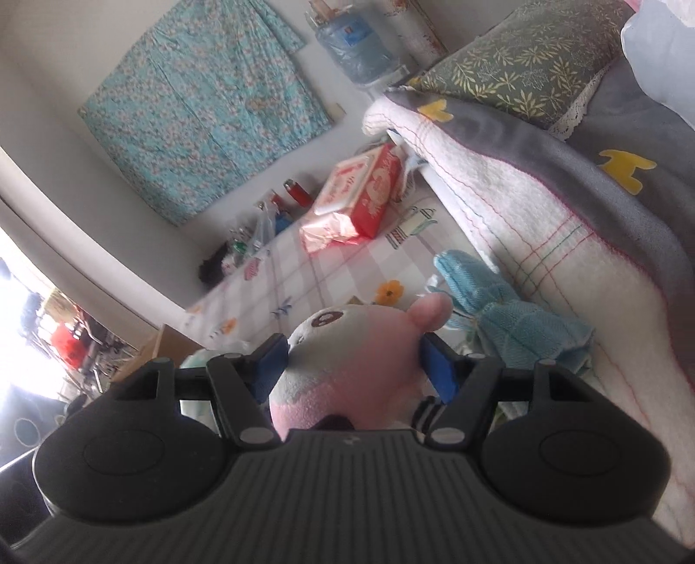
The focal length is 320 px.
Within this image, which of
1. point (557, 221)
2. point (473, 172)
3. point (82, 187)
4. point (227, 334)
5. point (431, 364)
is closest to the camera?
point (431, 364)

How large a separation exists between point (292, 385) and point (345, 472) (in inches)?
2.88

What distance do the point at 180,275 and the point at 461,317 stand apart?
6.385ft

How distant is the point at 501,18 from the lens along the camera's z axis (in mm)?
1385

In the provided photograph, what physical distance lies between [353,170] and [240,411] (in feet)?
1.516

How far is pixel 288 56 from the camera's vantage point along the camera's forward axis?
59.19 inches

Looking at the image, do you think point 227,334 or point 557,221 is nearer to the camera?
point 557,221

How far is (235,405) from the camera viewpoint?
2.61 inches

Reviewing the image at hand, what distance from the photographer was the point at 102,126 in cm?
146.8

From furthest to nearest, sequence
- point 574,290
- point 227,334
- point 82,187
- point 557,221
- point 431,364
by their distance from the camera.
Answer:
point 82,187 → point 227,334 → point 557,221 → point 574,290 → point 431,364

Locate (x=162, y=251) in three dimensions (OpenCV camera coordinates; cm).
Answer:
(-116.9, -8.2, 175.6)

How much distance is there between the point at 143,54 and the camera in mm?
1296

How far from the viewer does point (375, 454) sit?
0.173 feet

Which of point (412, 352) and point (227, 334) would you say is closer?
point (412, 352)

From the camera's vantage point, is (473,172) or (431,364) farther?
(473,172)

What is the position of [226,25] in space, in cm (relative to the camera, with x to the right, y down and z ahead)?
(-69.5, -131.8, 132.4)

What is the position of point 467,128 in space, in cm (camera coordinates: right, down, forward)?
(12.5, -14.9, 31.8)

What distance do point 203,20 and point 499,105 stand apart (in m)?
1.810

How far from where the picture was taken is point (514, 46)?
1.055 ft

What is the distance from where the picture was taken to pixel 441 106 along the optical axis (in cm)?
36.7

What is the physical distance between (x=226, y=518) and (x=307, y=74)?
1.926 metres

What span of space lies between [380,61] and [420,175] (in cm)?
129.6

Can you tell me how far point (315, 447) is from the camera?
5.5cm
